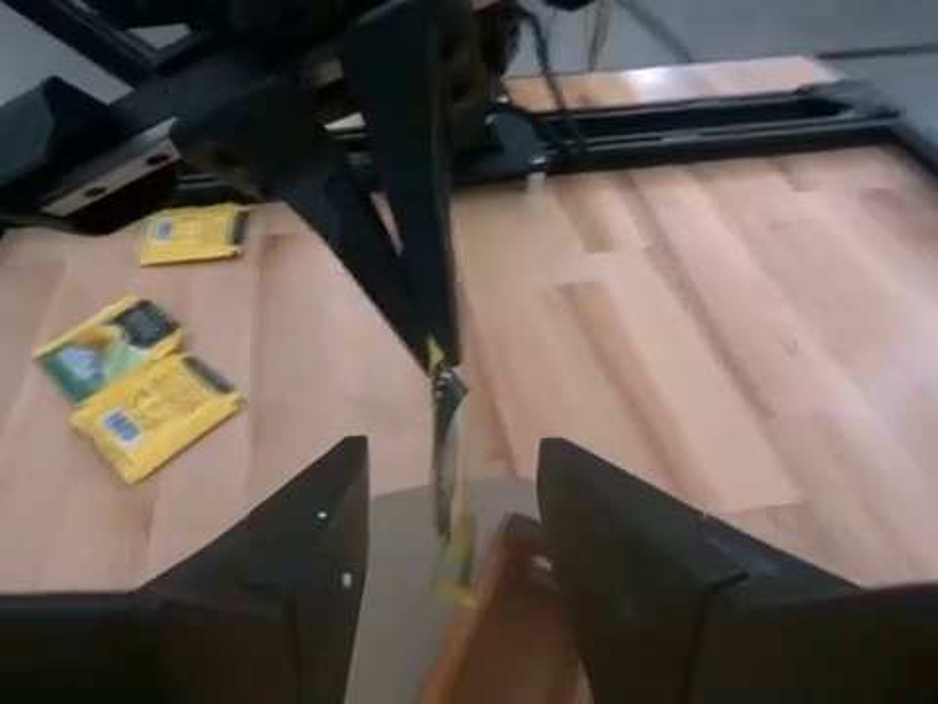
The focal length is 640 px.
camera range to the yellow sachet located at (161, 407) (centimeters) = 35.3
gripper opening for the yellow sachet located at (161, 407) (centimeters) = 7.4
